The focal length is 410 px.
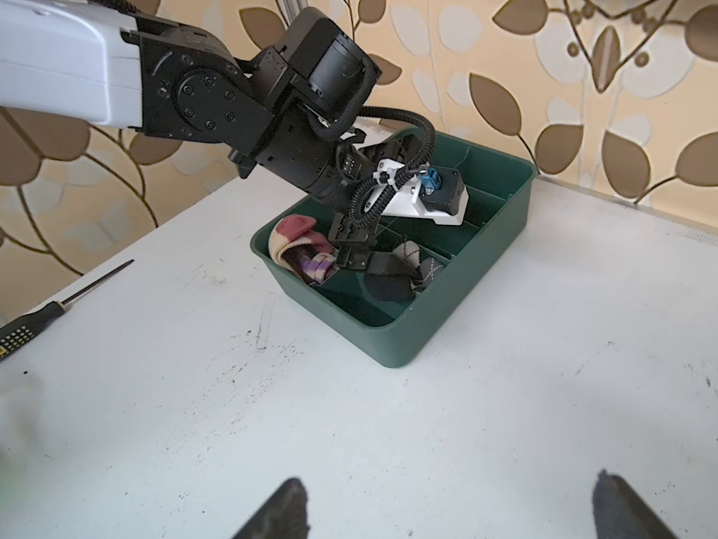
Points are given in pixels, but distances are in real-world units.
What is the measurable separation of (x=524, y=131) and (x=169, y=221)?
0.598 m

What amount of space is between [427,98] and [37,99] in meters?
0.577

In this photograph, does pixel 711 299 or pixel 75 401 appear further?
pixel 75 401

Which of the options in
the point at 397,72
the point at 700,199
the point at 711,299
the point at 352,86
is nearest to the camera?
the point at 352,86

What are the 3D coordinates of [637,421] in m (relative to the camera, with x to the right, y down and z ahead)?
(0.260, 0.134, 0.337)

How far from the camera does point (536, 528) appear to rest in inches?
12.30

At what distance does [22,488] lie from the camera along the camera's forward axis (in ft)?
1.605

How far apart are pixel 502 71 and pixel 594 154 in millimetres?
182

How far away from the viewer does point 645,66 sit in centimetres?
43.4

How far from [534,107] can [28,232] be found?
763 mm

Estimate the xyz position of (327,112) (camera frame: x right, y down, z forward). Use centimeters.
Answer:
(-2.1, -11.8, 34.3)

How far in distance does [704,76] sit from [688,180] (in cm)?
12.7

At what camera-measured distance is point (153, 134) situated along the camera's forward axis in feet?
1.011

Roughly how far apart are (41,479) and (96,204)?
410 millimetres

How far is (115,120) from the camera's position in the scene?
0.975 feet

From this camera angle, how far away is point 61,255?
757mm

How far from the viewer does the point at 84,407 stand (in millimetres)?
538

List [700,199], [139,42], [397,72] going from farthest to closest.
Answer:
[397,72] > [700,199] > [139,42]

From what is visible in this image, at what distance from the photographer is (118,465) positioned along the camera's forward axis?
1.554ft

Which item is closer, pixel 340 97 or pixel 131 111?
pixel 131 111

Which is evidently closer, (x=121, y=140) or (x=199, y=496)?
(x=199, y=496)

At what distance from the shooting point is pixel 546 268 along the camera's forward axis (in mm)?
483

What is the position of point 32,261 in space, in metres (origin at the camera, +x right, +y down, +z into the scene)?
(-0.467, -0.011, 0.737)
